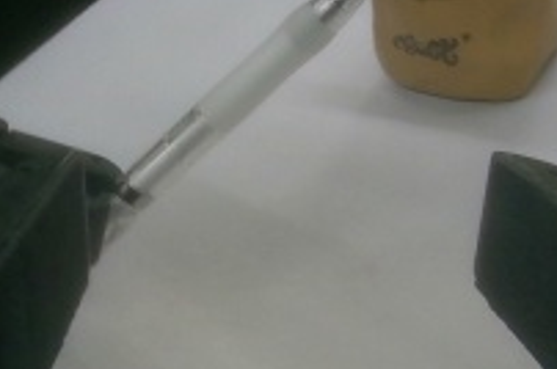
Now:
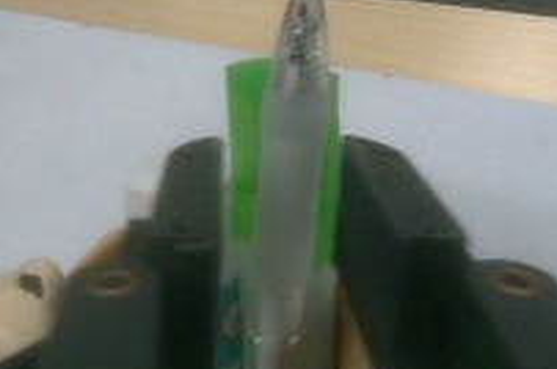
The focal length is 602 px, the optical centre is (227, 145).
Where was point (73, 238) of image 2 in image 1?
hidden
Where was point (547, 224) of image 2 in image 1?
out of view
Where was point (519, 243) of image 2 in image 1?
out of view
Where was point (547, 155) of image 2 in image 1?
out of view
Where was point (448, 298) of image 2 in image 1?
on the gripper
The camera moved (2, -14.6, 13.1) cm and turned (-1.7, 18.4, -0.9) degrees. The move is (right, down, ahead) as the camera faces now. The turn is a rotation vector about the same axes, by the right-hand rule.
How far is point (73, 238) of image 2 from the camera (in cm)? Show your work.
In image 1: hidden, so can't triangulate
Depth ≈ 26.2 cm
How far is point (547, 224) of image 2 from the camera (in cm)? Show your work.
In image 1: out of view, so can't triangulate
Depth ≈ 22.5 cm
